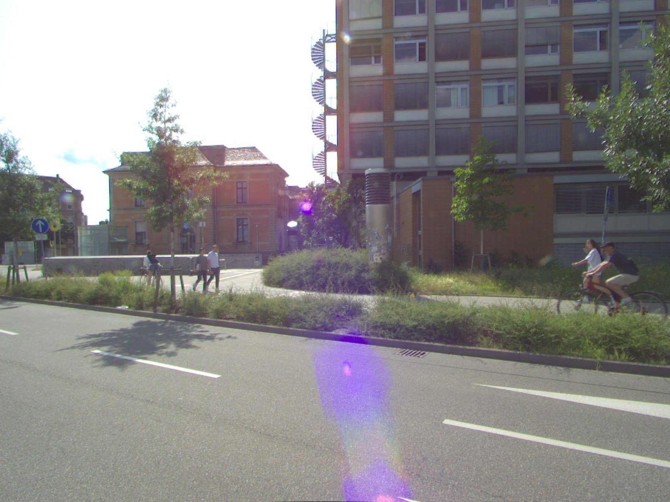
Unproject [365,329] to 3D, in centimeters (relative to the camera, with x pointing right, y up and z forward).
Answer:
(58, -146, 795)

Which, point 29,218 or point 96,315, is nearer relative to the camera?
point 96,315

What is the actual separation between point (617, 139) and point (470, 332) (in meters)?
3.60

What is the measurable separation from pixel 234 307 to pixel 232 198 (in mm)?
38663

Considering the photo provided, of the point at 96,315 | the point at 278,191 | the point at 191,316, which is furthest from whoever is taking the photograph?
the point at 278,191

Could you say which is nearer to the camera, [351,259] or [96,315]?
[96,315]

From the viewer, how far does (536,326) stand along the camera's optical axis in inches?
255

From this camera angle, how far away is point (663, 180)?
6.26m

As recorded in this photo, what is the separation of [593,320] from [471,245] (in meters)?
15.1

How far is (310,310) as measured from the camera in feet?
28.6

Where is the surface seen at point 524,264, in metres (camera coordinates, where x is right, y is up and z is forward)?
(8.21, -0.58, 18.10)

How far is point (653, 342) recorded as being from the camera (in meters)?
6.10

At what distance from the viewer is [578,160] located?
32607 millimetres

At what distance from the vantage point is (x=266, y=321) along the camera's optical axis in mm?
9308

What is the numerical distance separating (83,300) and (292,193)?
65.0 metres

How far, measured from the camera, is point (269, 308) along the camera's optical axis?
31.0 feet

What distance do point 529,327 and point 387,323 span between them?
7.89 ft

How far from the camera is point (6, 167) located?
17.7m

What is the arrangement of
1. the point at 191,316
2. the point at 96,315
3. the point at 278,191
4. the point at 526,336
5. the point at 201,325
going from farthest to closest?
the point at 278,191
the point at 96,315
the point at 191,316
the point at 201,325
the point at 526,336

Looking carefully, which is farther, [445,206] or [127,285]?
[445,206]

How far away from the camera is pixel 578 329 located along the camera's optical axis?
6588mm

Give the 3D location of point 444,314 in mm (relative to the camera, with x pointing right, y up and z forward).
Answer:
(1950, -1100, 7408)

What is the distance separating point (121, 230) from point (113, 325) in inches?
1357
